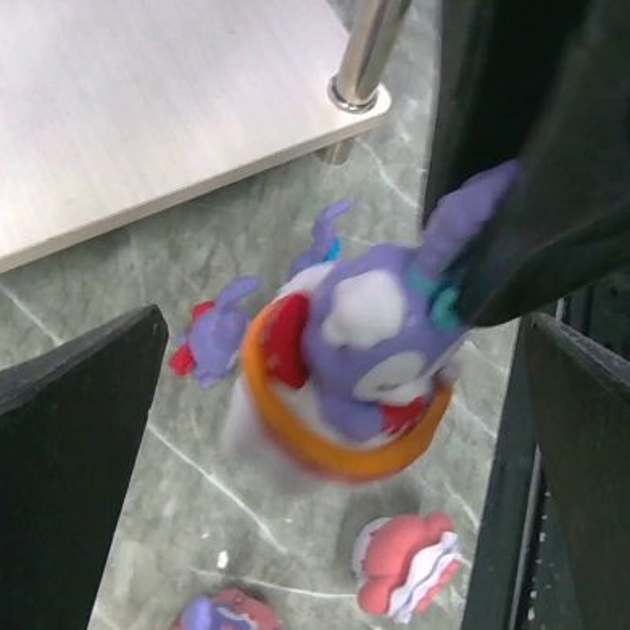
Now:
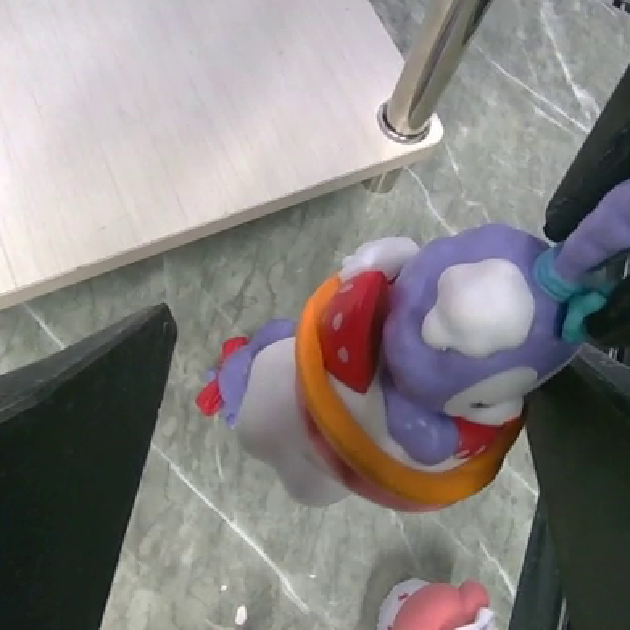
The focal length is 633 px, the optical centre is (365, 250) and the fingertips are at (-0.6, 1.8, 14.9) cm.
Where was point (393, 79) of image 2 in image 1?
[340, 53]
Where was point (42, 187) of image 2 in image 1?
[9, 165]
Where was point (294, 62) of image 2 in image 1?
[246, 40]
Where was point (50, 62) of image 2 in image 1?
[10, 47]
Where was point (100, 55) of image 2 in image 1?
[58, 40]
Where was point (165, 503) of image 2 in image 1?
[144, 461]
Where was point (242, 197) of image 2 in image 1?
[203, 168]
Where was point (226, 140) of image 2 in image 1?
[184, 116]
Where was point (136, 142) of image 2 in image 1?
[98, 120]
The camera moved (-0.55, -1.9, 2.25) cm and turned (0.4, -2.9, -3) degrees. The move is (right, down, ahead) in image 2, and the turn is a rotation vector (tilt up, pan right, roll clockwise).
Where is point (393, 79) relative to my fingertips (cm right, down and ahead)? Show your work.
Match in image 1: (340, 53)
Lens distortion: small
With the camera's turn undone = (340, 53) rotated by (-0.4, 2.9, 3) degrees = (382, 58)
Disparity in y = 58 − 79 = -21 px
Pixels from centre = 58 − 250 = -192 px
Depth = (focal length × move down − pixels from centre × move ahead) / disparity = (633 × (-1.9) − (-192) × 2.25) / (-21) = (-1202.7 − (-432)) / (-21) = -770.7 / (-21) = 36.7 cm
Right of the camera = (x − centre x) × depth / focal length = (393 − 365) × 36.7 / 633 = 1.6 cm
Down from the camera = (y − centre y) × depth / focal length = (79 − 250) × 36.7 / 633 = -9.9 cm
From the fingertips = (right, down, depth) − fingertips = (1.6, -9.9, 36.7) − (-0.6, 1.8, 14.9) = (2.2, -11.7, 21.8) cm
Between the fingers? no
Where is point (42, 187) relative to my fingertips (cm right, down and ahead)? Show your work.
Match in image 1: (9, 165)
Lens distortion: small
With the camera's turn undone = (9, 165) rotated by (-0.4, 2.9, 3) degrees = (55, 154)
Disparity in y = 154 − 187 = -33 px
Pixels from centre = 154 − 250 = -96 px
Depth = (focal length × move down − pixels from centre × move ahead) / disparity = (633 × (-1.9) − (-96) × 2.25) / (-33) = (-1202.7 − (-216)) / (-33) = -986.7 / (-33) = 29.9 cm
Right of the camera = (x − centre x) × depth / focal length = (42 − 365) × 29.9 / 633 = -15.3 cm
Down from the camera = (y − centre y) × depth / focal length = (187 − 250) × 29.9 / 633 = -3.0 cm
From the fingertips = (right, down, depth) − fingertips = (-15.3, -3.0, 29.9) − (-0.6, 1.8, 14.9) = (-14.7, -4.8, 15.0) cm
Between the fingers? no
